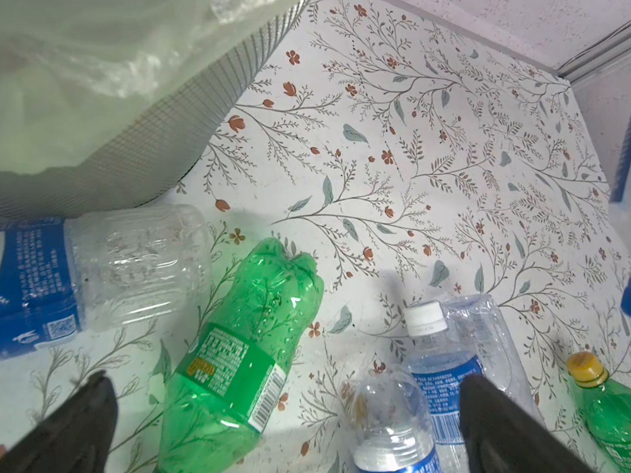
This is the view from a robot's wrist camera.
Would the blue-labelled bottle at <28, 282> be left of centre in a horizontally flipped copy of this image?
no
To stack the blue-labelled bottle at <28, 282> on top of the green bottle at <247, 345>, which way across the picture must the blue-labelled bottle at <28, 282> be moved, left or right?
right
